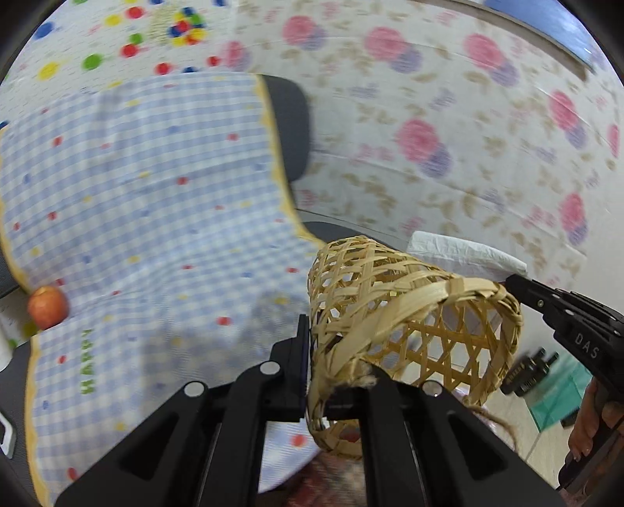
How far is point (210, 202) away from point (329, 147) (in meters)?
0.366

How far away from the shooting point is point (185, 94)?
1.034 feet

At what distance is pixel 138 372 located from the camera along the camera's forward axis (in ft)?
0.614

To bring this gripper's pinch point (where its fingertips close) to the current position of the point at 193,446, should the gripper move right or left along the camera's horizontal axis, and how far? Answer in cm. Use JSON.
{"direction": "left", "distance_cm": 3.1}

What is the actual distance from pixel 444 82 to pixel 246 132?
1.572 ft

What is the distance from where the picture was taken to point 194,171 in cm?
37.3

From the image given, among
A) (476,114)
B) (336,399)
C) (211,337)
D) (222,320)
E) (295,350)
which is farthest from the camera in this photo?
(476,114)

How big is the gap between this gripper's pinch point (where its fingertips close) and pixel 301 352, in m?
0.040

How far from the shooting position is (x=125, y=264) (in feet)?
1.080

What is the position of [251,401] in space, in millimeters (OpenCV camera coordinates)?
(-18, 41, 62)

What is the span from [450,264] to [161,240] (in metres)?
0.436

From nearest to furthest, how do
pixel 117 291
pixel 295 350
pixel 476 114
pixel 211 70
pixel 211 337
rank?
1. pixel 295 350
2. pixel 211 337
3. pixel 117 291
4. pixel 476 114
5. pixel 211 70

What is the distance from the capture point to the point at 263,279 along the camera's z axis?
0.363 meters

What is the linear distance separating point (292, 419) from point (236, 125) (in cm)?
48.3

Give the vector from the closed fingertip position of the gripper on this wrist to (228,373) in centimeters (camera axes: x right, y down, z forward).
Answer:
(-8.2, 7.5, 8.1)

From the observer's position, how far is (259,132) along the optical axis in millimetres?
433

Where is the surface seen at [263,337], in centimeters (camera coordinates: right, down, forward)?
(-5.5, 8.5, 26.4)

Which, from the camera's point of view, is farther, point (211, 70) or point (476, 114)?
point (211, 70)

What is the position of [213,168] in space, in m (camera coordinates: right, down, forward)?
(-0.182, -0.176, 0.397)

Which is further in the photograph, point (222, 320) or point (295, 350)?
point (222, 320)

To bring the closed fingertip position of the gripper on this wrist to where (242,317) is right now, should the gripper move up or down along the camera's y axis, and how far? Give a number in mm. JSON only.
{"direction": "down", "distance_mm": 33}

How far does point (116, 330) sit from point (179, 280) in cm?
13.1

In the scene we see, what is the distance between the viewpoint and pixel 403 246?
644 millimetres

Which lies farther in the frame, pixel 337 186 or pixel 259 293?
pixel 337 186

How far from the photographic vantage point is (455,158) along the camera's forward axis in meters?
0.469

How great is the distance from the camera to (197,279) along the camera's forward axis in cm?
33.8

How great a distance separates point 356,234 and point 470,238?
1.097 feet
